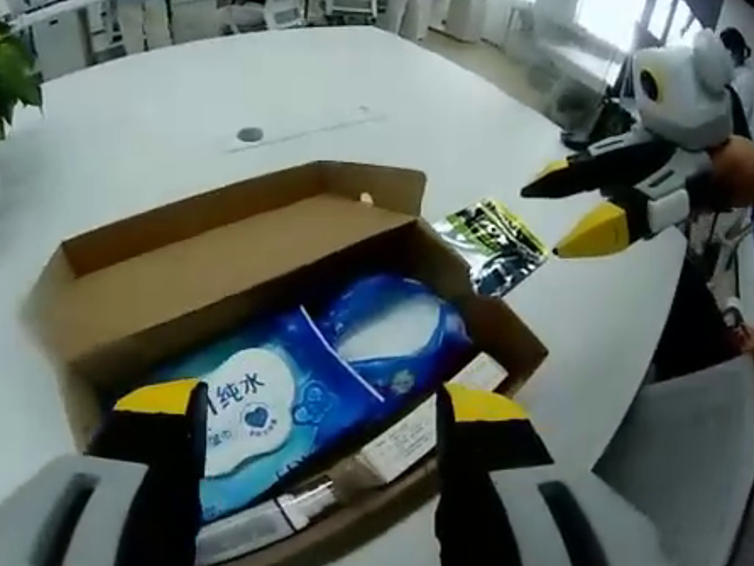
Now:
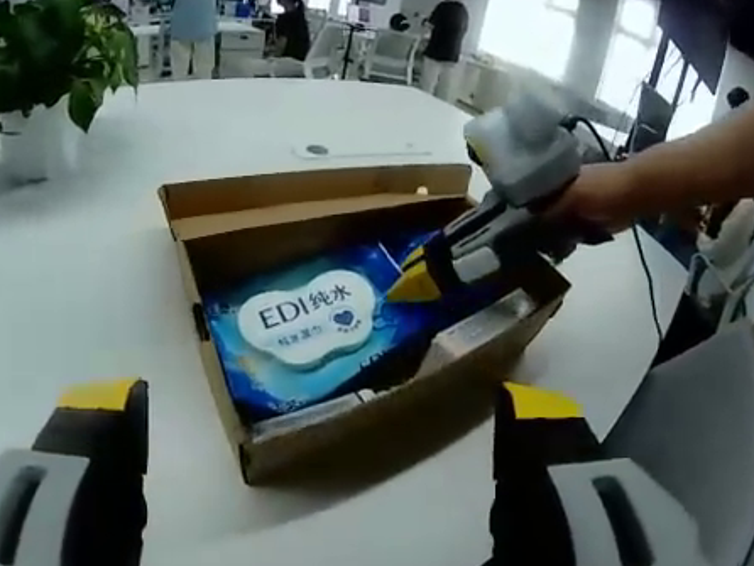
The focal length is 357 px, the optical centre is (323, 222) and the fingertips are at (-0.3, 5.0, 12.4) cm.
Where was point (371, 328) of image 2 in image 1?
[290, 426]
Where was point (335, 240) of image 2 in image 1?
[247, 312]
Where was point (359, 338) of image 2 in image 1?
[275, 442]
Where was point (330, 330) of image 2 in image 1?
[241, 434]
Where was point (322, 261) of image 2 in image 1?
[231, 339]
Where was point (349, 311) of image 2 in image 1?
[262, 408]
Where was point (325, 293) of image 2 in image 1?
[234, 385]
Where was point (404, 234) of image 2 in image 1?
[334, 288]
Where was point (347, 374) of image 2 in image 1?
[264, 484]
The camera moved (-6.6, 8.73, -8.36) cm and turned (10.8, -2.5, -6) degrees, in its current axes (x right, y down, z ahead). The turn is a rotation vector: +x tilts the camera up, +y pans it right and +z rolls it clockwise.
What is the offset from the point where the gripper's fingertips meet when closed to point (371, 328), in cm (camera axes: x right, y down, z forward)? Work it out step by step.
Match in image 1: (290, 426)
Lens distortion: too large to triangulate
Depth by eye ≈ 26.0 cm
Right of the camera ≈ 3.6 cm
Down from the camera ≈ 8.0 cm
Offset = (right, down, depth) - fingertips = (3.6, 8.0, 26.0) - (-0.3, 5.0, 12.4) = (3.9, 3.0, 13.6) cm
Would closing now pinch that exact spot? no
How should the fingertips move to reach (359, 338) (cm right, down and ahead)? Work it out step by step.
Match in image 1: (275, 442)
Lens distortion: too large to triangulate
Depth by eye ≈ 25.2 cm
Right of the camera ≈ 2.6 cm
Down from the camera ≈ 8.5 cm
Offset = (right, down, depth) - fingertips = (2.6, 8.5, 25.2) - (-0.3, 5.0, 12.4) = (2.9, 3.5, 12.8) cm
Would closing now pinch that exact spot? no
